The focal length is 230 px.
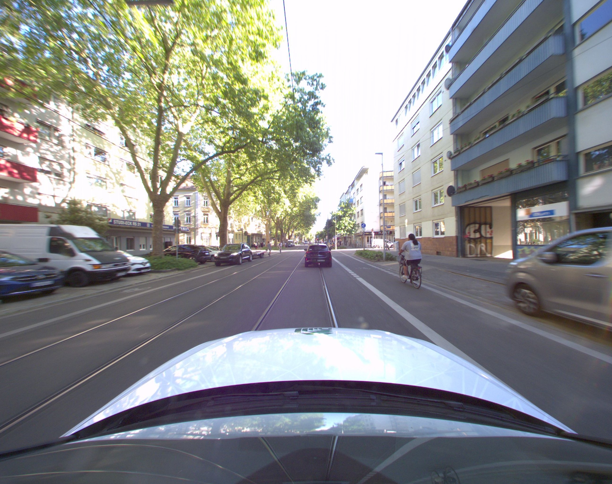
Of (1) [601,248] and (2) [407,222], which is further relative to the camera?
(2) [407,222]

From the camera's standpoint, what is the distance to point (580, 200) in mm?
9463

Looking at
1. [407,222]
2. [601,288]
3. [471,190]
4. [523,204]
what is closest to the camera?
[601,288]

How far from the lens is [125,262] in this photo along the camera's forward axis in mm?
10392

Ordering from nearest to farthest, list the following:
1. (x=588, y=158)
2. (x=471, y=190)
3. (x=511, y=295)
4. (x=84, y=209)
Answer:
(x=511, y=295)
(x=588, y=158)
(x=471, y=190)
(x=84, y=209)

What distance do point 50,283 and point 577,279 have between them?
13.6 meters

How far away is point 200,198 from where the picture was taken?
46570mm

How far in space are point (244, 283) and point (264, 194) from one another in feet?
78.8

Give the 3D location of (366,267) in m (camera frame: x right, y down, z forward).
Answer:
(3.51, 1.67, 14.21)

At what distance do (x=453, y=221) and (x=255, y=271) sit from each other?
15517 millimetres

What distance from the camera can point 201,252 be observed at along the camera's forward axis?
696 inches

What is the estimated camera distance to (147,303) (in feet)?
20.2

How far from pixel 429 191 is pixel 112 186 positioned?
3220 cm

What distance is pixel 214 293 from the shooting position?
7070mm

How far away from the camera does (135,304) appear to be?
19.9ft

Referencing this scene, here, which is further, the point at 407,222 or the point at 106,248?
the point at 407,222

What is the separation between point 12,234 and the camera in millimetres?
9214

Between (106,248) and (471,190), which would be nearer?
(106,248)

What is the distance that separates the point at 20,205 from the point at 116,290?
1633 cm

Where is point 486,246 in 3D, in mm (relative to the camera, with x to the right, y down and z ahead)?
(13009, 449, 16908)

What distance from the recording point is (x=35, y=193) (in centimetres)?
1744

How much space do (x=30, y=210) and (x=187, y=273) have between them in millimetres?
13392

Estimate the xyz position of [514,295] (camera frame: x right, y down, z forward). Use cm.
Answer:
(474, 124, 531)
